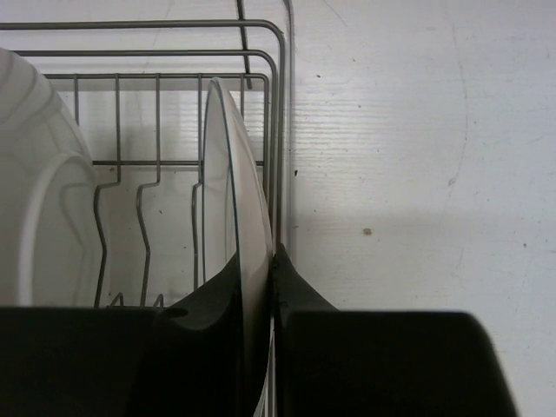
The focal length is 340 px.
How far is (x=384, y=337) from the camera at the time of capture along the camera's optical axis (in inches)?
1.29

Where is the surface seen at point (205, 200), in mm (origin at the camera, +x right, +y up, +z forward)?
(-52, 10, 244)

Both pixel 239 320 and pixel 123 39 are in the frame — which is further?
pixel 123 39

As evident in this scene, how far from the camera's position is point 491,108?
0.823 ft

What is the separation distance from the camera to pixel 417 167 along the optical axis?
0.257 meters

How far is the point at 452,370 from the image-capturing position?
31 mm

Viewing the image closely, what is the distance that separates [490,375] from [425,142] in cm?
25.2

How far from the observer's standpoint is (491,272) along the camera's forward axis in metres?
0.264

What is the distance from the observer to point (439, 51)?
9.77 inches

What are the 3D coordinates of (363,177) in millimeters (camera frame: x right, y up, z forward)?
(65, 27, 259)

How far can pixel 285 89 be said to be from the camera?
254mm

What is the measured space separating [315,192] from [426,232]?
3.61 inches

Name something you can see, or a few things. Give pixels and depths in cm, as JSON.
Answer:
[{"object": "tines", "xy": [143, 229], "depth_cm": 26.7}]

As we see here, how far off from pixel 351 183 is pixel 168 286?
0.544 ft

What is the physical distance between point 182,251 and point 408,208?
18.0 cm

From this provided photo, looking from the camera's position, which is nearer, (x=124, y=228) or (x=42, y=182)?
(x=42, y=182)

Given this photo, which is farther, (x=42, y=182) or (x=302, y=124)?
(x=302, y=124)

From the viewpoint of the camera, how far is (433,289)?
10.49 inches
